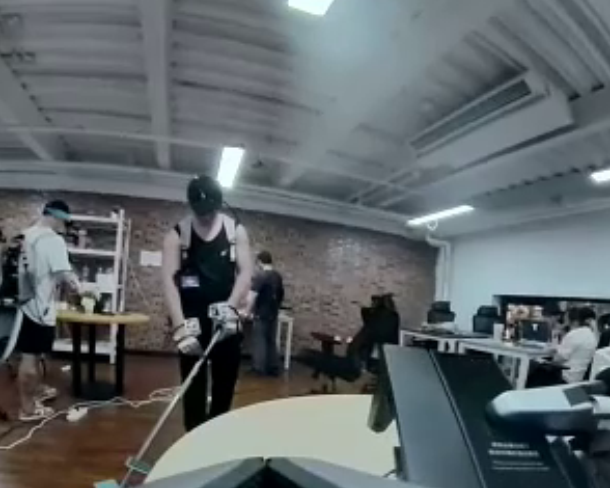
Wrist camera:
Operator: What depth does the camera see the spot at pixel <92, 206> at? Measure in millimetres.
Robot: 3912 millimetres.
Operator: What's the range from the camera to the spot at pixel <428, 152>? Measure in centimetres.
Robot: 324 centimetres.
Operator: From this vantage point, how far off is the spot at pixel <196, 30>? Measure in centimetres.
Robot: 210 centimetres.
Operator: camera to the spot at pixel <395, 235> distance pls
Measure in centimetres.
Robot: 574 centimetres.
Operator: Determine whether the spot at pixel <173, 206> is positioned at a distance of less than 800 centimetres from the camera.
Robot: Yes.
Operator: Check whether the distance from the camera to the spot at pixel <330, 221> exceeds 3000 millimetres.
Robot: Yes.
